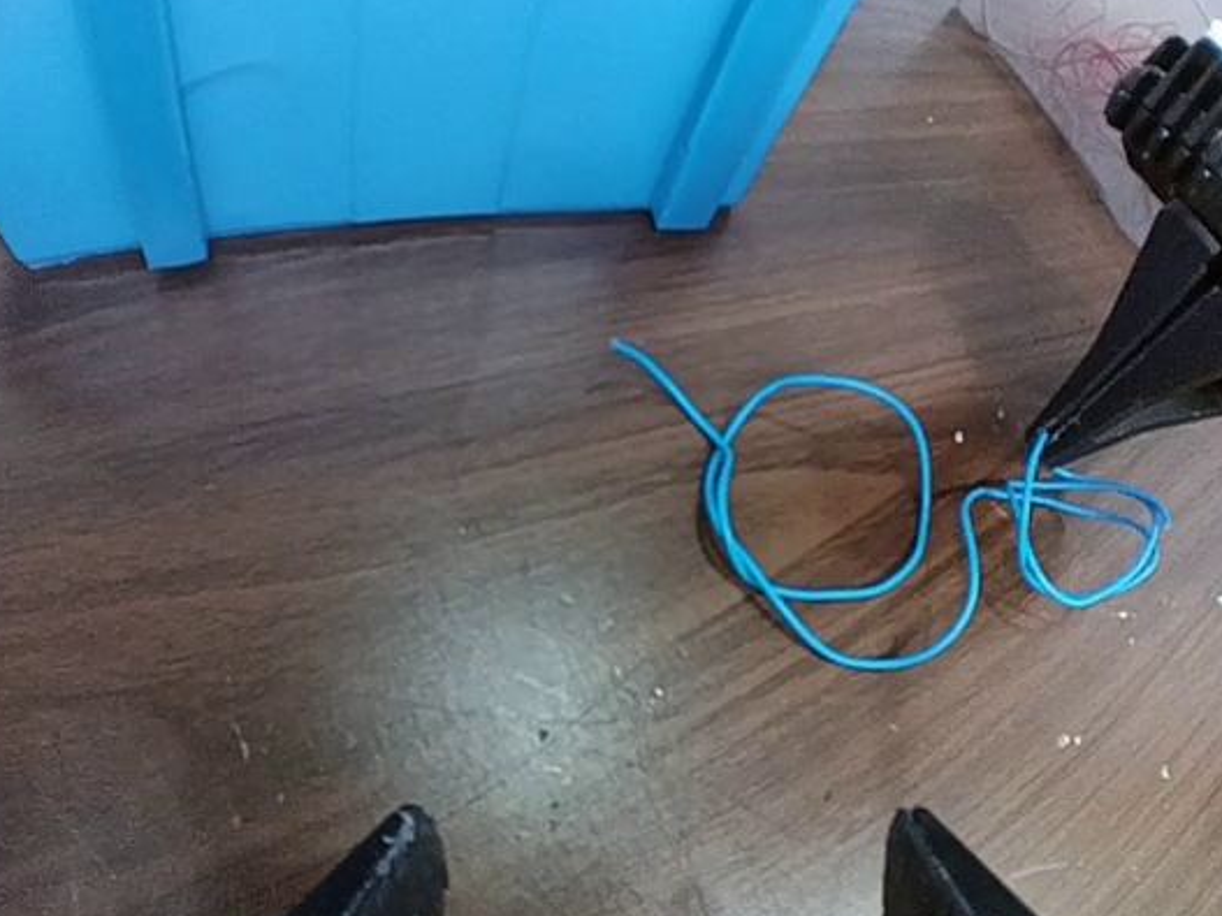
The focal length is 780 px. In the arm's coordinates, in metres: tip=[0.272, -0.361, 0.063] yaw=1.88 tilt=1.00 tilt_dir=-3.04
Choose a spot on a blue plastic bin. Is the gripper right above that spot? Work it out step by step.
Blue plastic bin: pixel (158, 63)
Where the gripper would land: (582, 857)
Error right in the picture ≈ -0.105 m
Error up in the picture ≈ 0.119 m
Picture right, in the arm's axes = (cos(yaw), sin(yaw)) = (cos(1.88), sin(1.88)) = (-0.304, 0.953)
Picture up, in the arm's axes = (-sin(yaw), cos(yaw)) = (-0.953, -0.304)
Move = error right × picture right + error up × picture up = -0.105 × (-0.304, 0.953) + 0.119 × (-0.953, -0.304) = (-0.081, -0.136) m
Goal = tip + move = (0.272, -0.361) + (-0.081, -0.136) = (0.191, -0.497) m
Distance to move = √((-0.081)² + (-0.136)²) = 0.158 m
Lined up (within 0.02 m)? 0.158 ≥ 0.02, so no
